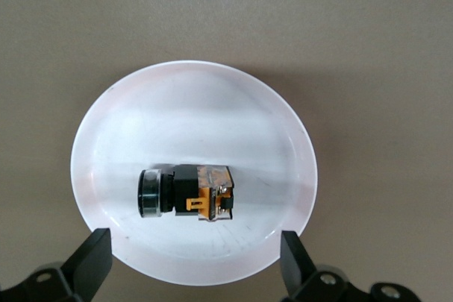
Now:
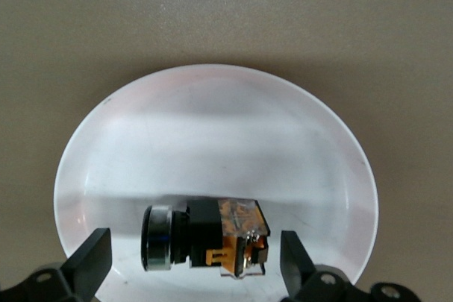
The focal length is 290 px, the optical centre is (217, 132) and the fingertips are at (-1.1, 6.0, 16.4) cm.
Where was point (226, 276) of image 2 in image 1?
[202, 220]
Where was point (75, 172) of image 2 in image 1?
[86, 147]
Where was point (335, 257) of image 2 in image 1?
[290, 210]
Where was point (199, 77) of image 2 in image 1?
[179, 71]
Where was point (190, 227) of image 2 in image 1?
[174, 183]
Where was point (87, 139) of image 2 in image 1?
[95, 121]
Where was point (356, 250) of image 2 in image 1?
[304, 202]
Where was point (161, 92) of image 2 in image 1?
[151, 82]
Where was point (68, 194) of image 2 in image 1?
[81, 163]
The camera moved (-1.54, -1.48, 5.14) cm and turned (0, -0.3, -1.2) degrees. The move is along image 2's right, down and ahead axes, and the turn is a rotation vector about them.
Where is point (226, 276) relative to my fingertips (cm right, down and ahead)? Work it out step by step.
Match in image 1: (202, 220)
Lens distortion: small
Without the rotation = (202, 220) rotated by (0, 0.3, 1.2) degrees = (202, 220)
Shift in y = 220 - 276 = -56 px
Pixels from centre = 220 - 132 = 88 px
Depth = (focal length * move down - pixels from centre * move ahead) / shift = (290 * (-1.48) - 88 * 5.14) / (-56) = (-429.2 - 452.32) / (-56) = -881.52 / (-56) = 15.7 cm
Right of the camera = (x - centre x) * depth / focal length = (226 - 217) * 15.7 / 290 = 0.5 cm
Down from the camera = (y - centre y) * depth / focal length = (276 - 132) * 15.7 / 290 = 7.8 cm
Offset = (right, down, depth) - fingertips = (0.5, 7.8, 15.7) - (-1.1, 6.0, 16.4) = (1.6, 1.8, -0.7) cm
Between the fingers? no
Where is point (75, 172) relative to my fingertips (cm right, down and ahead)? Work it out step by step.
Match in image 1: (86, 147)
Lens distortion: small
Without the rotation = (86, 147) rotated by (0, 0.3, 1.2) degrees = (88, 144)
Shift in y = 144 - 172 = -28 px
Pixels from centre = 144 - 132 = 12 px
Depth = (focal length * move down - pixels from centre * move ahead) / shift = (290 * (-1.48) - 12 * 5.14) / (-28) = (-429.2 - 61.68) / (-28) = -490.88 / (-28) = 17.5 cm
Right of the camera = (x - centre x) * depth / focal length = (75 - 217) * 17.5 / 290 = -8.6 cm
Down from the camera = (y - centre y) * depth / focal length = (172 - 132) * 17.5 / 290 = 2.4 cm
Offset = (right, down, depth) - fingertips = (-8.6, 2.4, 17.5) - (-1.1, 6.0, 16.4) = (-7.5, -3.6, 1.1) cm
Between the fingers? no
